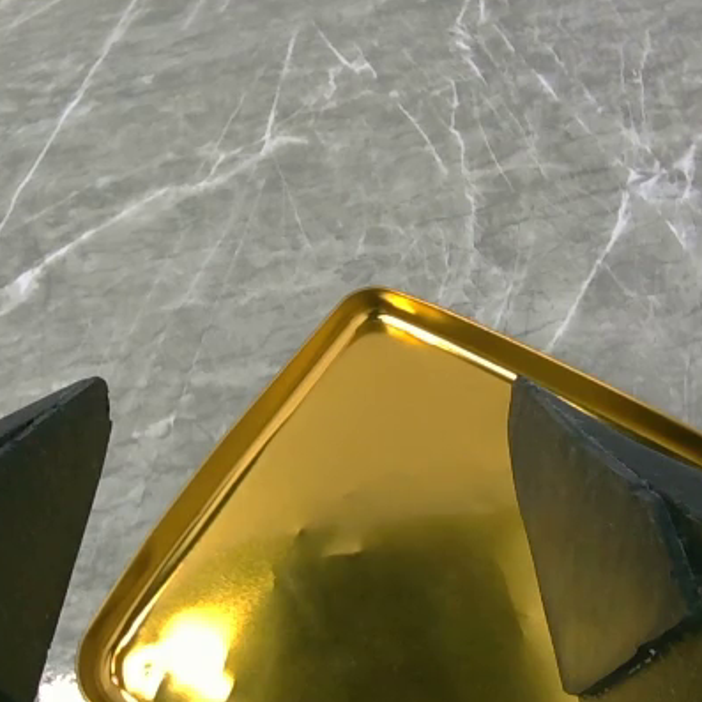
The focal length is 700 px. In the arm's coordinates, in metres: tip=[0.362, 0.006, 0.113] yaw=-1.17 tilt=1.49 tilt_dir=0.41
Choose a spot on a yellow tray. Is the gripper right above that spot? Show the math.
Yellow tray: pixel (333, 589)
Where the gripper would land: (348, 543)
Error right in the image ≈ -0.005 m
Error up in the image ≈ -0.015 m
Image right, in the arm's axes = (cos(yaw), sin(yaw)) = (cos(-1.17), sin(-1.17)) = (0.390, -0.921)
Image up, in the arm's axes = (-sin(yaw), cos(yaw)) = (0.921, 0.390)
Move = error right × image right + error up × image up = -0.005 × (0.390, -0.921) + (-0.015) × (0.921, 0.390) = (-0.016, -0.001) m
Target = tip + move = (0.362, 0.006) + (-0.016, -0.001) = (0.346, 0.005) m
Length of the move = √((-0.016)² + (-0.001)²) = 0.016 m
Lined up (within 0.02 m)? 0.016 < 0.02, so yes
